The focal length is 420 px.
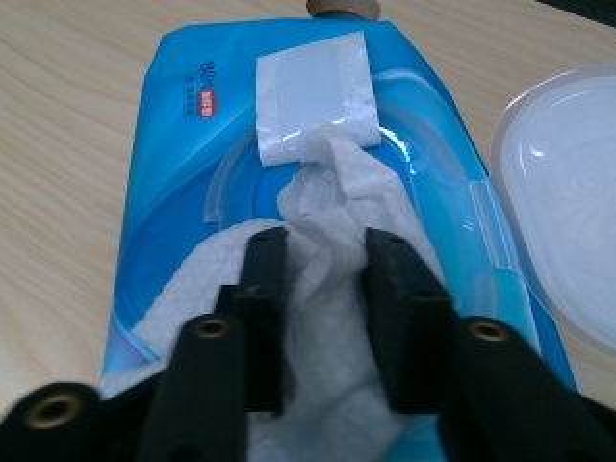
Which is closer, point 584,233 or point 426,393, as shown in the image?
point 426,393

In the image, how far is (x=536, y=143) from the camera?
0.738 ft

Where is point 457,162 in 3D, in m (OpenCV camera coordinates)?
(0.047, -0.022, 0.136)

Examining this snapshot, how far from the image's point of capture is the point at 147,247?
130 mm

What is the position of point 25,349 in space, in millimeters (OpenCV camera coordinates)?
(-110, 46, 156)

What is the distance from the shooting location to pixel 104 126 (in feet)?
0.697

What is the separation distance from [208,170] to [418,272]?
0.083 m

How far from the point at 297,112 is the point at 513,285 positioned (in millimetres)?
85

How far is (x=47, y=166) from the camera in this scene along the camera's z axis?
0.198 metres

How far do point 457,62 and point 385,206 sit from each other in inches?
7.47

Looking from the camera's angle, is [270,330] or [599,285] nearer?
[270,330]

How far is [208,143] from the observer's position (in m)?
0.139

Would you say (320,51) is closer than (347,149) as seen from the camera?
No

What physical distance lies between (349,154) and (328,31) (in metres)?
0.063

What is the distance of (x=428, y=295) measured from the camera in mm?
72

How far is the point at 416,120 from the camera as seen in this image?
0.140 m

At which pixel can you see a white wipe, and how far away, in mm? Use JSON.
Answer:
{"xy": [328, 251], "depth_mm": 95}

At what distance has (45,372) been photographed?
15.3 cm
